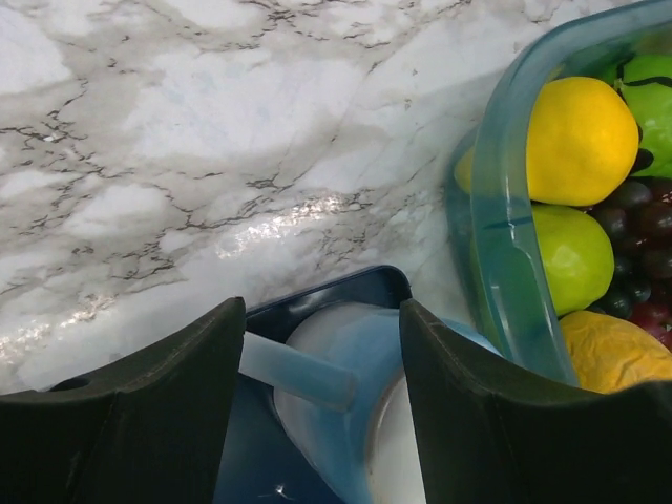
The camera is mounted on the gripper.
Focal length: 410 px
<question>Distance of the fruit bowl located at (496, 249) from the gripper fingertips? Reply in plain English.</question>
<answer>Measured at the fingertips, my distance to the fruit bowl is 84 millimeters.</answer>
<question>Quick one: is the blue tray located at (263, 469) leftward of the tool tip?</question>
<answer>Yes.</answer>
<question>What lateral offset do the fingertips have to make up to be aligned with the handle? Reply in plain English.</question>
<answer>Lining my fingers up with the handle takes a sideways move of 2 millimeters to the right.</answer>
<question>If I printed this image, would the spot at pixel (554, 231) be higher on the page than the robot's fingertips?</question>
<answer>Yes.</answer>
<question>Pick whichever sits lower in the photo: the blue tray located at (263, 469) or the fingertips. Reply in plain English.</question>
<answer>In the photo, the blue tray located at (263, 469) appears lower than the fingertips.</answer>
